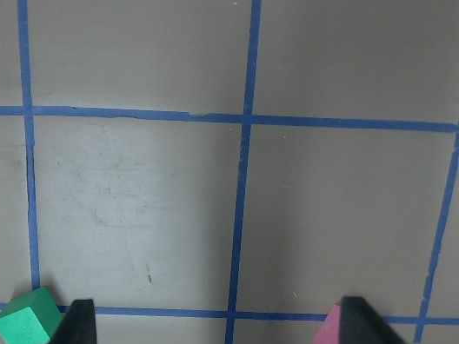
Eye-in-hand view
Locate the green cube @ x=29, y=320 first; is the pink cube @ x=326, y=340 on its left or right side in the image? right
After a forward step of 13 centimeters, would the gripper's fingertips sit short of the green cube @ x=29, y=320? Yes
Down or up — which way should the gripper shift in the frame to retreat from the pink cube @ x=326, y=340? up
